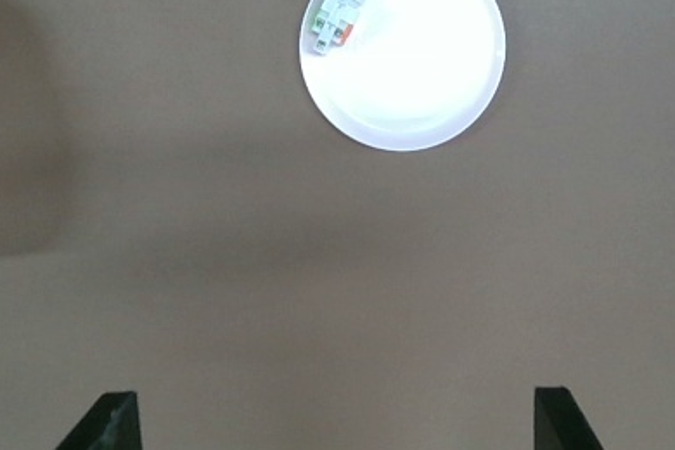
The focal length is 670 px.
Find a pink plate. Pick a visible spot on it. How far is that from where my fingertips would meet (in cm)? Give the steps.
Where the fingertips would meet: at (336, 402), depth ≈ 16.4 cm
Pink plate: at (430, 96), depth ≈ 62.1 cm
Forward = object depth - fingertip depth = 62.1 - 16.4 = 45.7 cm
Right of the fingertips ≈ 5.6 cm
Down from the fingertips ≈ -11.8 cm
Distance = sqrt(forward^2 + right^2 + down^2) = sqrt(45.7^2 + 5.6^2 + (-11.8)^2) = 47.5 cm
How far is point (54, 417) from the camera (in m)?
0.694
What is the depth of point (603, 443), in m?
0.675
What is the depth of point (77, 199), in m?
0.654
